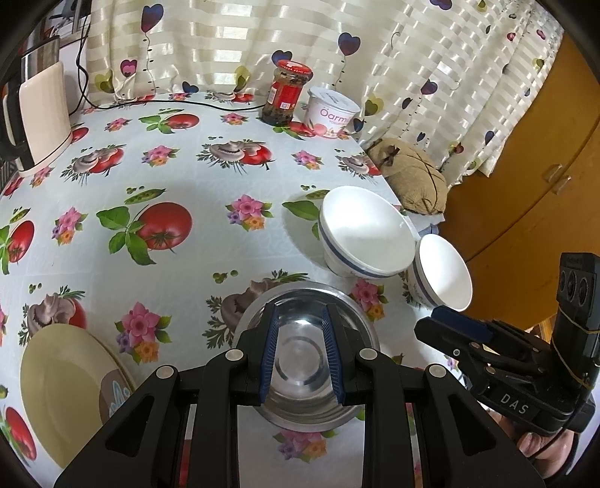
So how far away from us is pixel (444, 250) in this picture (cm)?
29 cm
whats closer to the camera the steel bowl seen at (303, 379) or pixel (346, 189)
the steel bowl seen at (303, 379)
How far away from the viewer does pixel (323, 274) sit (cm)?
26 cm
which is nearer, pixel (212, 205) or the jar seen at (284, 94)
pixel (212, 205)
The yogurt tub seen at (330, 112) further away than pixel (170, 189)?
yep
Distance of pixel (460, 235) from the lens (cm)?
84 cm
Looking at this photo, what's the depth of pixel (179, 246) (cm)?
22 cm
